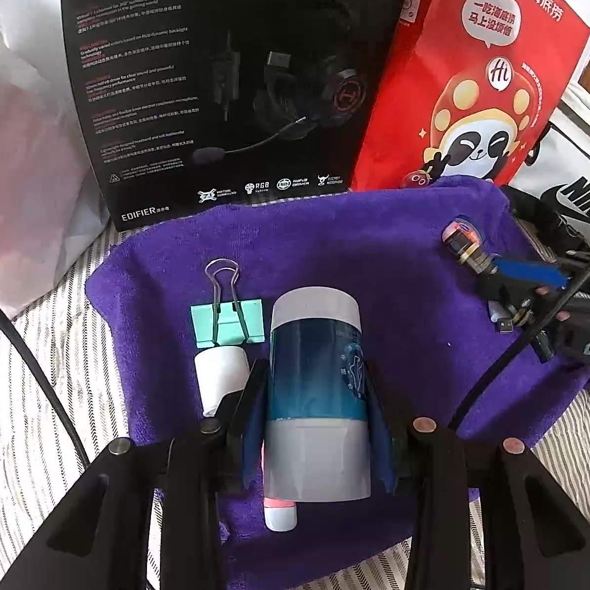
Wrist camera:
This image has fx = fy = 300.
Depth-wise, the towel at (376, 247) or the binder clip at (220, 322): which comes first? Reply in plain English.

The binder clip is closer to the camera.

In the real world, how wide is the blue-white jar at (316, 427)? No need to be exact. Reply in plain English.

I'd put it at 3 centimeters.

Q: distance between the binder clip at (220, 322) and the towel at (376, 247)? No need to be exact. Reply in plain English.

13 centimeters

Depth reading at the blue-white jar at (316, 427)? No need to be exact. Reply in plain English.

It's about 8 centimeters away.

